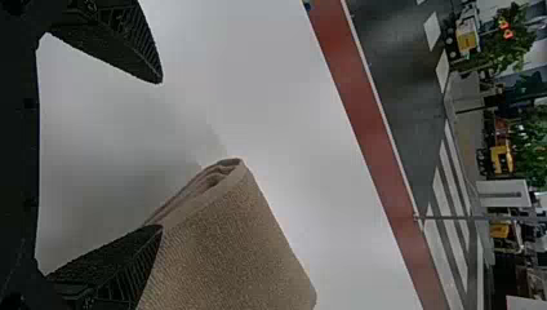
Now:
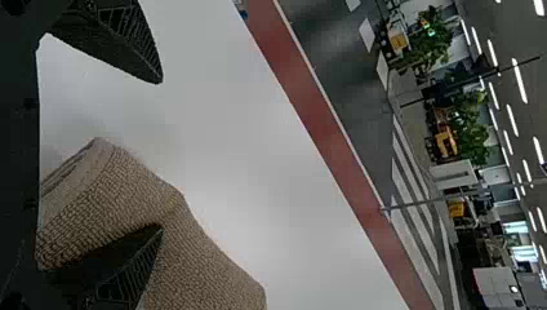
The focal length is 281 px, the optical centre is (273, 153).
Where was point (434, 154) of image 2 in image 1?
[484, 168]
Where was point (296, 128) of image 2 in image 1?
[349, 145]
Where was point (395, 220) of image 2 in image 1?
[428, 230]
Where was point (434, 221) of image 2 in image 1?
[471, 239]
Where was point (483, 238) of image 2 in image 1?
[525, 266]
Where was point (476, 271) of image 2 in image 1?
[510, 299]
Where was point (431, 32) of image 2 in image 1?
[508, 34]
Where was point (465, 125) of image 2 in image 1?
[528, 142]
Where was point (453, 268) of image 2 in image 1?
[484, 289]
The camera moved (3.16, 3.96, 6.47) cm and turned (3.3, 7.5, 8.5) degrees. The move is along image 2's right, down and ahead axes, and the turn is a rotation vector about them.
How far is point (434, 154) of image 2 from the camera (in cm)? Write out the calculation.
Same point in image 1: (484, 168)
Lens distortion: small
Corrected for the turn = (484, 168) rotated by (-3.3, -7.5, -8.5) degrees = (433, 156)
Parallax in y = 156 − 154 = 2 px, too small to triangulate
Depth ≈ 770.6 cm
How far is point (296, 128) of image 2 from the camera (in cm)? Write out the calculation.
Same point in image 1: (349, 145)
Lens distortion: small
Corrected for the turn = (349, 145) rotated by (-3.3, -7.5, -8.5) degrees = (310, 153)
Parallax in y = 153 − 128 = 25 px
Pixels from centre = 153 − 153 = 0 px
Depth = (focal length × move down − pixels from centre × move ahead) ÷ parallax = (281 × 3.96 − 0 × 6.47) ÷ 25 = (1112.76 − 0) ÷ 25 = 1112.76 ÷ 25 = 44.5 cm
